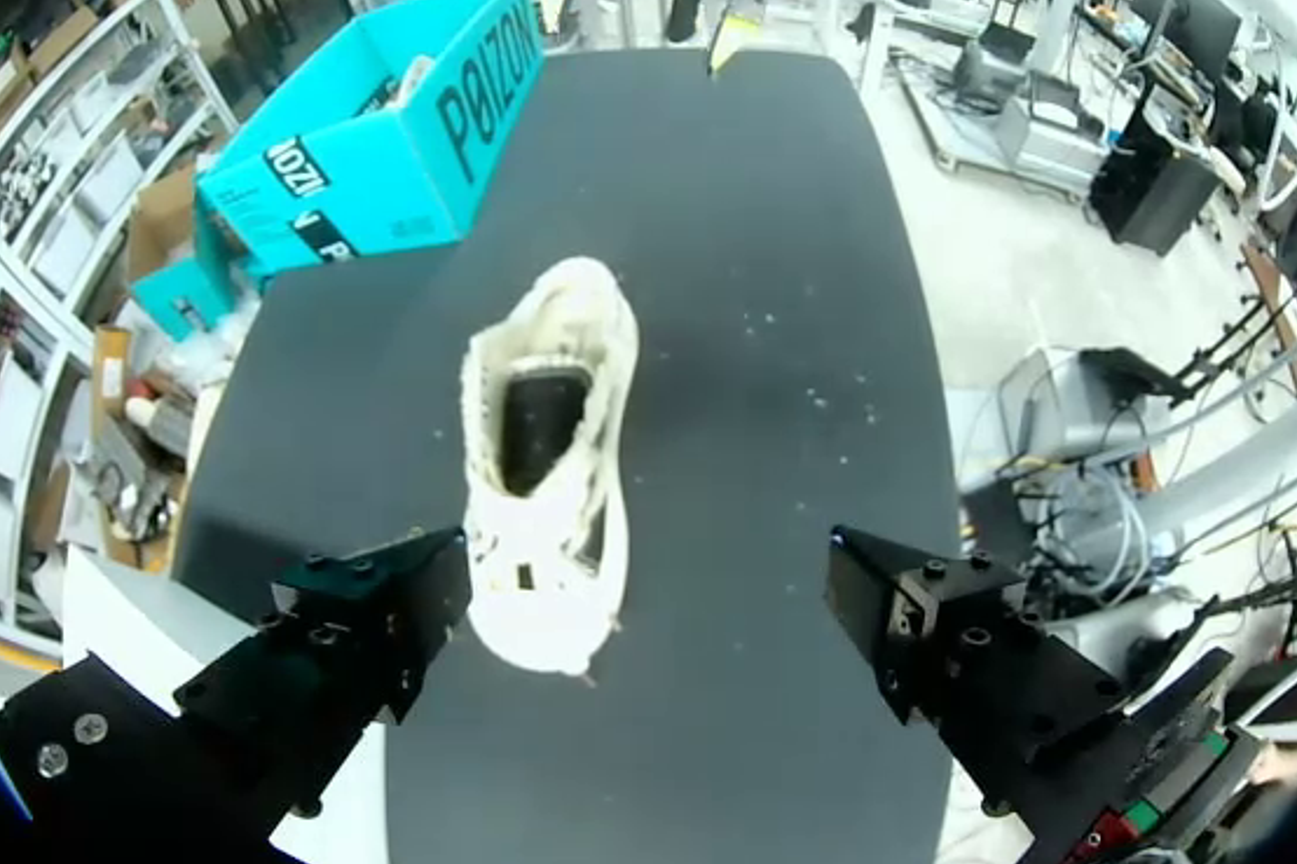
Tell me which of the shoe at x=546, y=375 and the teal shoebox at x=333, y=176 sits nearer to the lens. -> The shoe.
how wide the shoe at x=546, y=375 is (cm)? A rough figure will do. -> Roughly 8 cm.
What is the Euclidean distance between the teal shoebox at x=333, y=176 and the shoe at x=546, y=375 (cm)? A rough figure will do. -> Roughly 29 cm.
